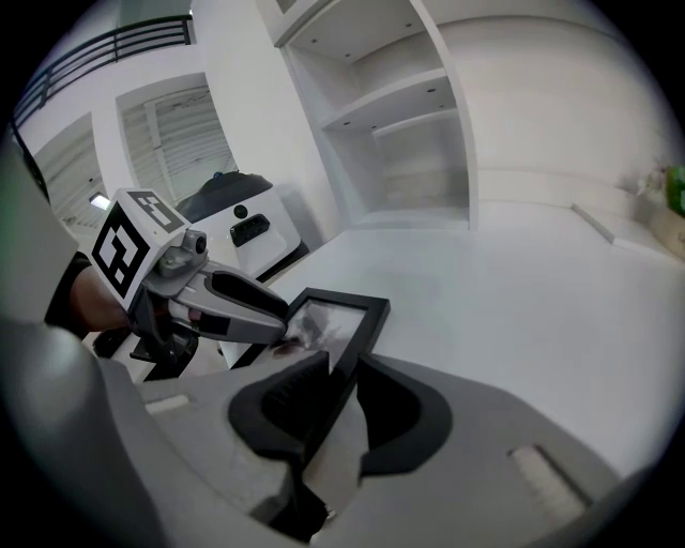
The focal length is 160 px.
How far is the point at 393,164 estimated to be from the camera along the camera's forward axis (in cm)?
45.2

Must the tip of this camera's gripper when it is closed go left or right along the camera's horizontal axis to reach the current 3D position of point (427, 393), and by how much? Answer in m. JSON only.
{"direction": "right", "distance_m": 0.043}

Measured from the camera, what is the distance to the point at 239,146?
0.871 m

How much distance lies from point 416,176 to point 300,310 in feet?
1.659

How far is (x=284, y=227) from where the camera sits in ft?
2.299

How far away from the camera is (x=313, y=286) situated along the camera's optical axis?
24.6cm

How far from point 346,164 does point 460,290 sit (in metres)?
0.367

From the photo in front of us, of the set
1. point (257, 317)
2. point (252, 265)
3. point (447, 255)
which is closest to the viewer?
point (257, 317)

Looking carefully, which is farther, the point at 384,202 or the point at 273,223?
the point at 273,223

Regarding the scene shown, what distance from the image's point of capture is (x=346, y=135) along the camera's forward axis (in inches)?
12.83

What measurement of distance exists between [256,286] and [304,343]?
0.299 ft

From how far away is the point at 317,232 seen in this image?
0.930 metres

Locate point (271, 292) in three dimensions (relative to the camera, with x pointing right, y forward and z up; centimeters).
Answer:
(-8.9, 19.1, -2.3)

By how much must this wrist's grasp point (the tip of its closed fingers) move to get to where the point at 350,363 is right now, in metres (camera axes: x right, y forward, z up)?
(0.013, 0.015, -0.020)

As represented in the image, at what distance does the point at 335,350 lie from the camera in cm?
13.4

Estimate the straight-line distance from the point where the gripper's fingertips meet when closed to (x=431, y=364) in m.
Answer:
0.078

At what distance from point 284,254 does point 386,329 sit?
0.643m

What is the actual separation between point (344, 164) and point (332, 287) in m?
0.307

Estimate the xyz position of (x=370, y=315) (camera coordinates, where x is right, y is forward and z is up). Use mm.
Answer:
(26, 147, -38)

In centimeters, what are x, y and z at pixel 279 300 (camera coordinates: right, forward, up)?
(-7.7, 18.9, -3.2)

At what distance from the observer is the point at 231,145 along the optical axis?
2.987 feet

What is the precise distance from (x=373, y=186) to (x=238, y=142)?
116.8 cm

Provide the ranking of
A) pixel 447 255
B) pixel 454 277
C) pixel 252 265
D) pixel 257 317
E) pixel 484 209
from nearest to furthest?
pixel 257 317
pixel 454 277
pixel 447 255
pixel 484 209
pixel 252 265

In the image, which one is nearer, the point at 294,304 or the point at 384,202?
the point at 294,304

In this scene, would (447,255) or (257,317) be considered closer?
(257,317)

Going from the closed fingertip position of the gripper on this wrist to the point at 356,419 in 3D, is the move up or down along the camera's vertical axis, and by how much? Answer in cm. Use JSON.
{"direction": "down", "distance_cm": 6.4}

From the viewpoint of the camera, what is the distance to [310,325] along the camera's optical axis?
0.523 feet
